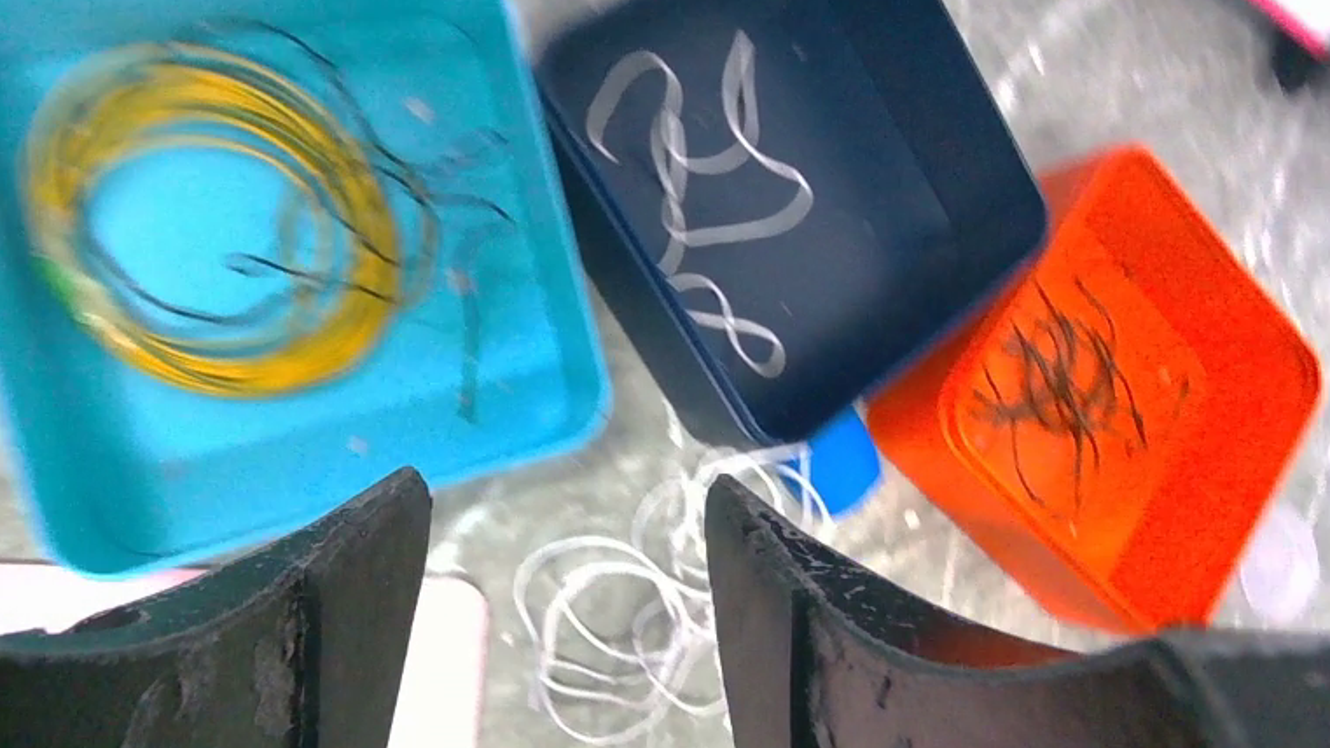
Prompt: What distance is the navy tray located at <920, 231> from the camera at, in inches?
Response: 15.1 in

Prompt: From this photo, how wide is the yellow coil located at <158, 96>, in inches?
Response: 5.5 in

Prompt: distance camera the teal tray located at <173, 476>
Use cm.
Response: 27.7 cm

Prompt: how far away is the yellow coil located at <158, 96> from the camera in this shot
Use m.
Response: 0.269 m

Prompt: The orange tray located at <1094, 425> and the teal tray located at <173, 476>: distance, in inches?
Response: 17.8 in

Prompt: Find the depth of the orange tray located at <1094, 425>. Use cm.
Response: 41.3 cm

